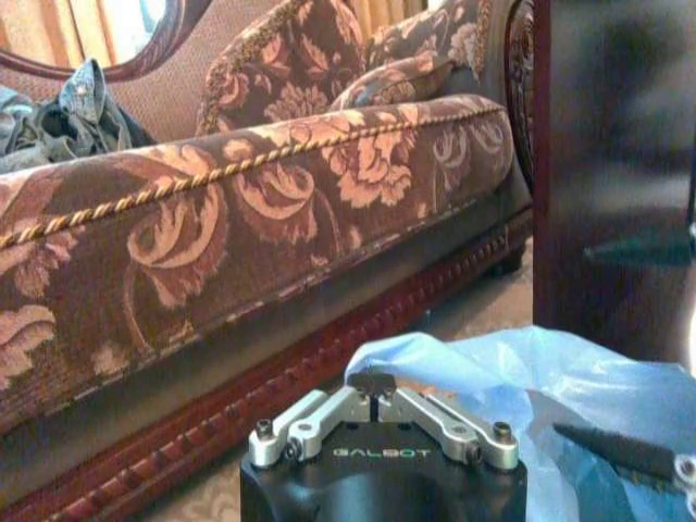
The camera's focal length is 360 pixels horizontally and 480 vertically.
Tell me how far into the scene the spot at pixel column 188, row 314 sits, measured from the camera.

Estimated at 494 mm.

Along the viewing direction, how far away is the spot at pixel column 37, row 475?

That's 470 mm.

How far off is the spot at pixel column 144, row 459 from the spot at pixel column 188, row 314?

My estimate is 200 mm.

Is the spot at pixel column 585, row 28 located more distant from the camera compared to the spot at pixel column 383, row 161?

no

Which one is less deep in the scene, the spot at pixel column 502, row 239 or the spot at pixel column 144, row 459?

The spot at pixel column 144, row 459 is the nearer one.

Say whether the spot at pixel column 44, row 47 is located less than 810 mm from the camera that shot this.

no

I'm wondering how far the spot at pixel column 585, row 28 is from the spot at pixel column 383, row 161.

approx 348 mm

